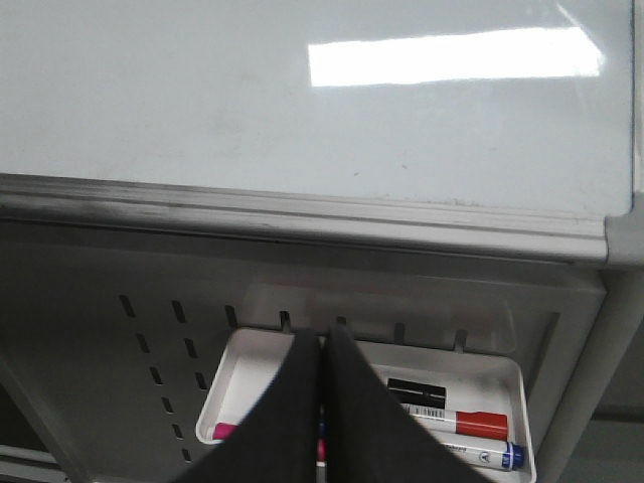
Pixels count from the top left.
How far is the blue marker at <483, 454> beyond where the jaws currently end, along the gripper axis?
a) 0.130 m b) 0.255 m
a)
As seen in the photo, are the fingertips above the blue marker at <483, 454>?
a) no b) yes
b)
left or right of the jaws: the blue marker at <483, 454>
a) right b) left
a)
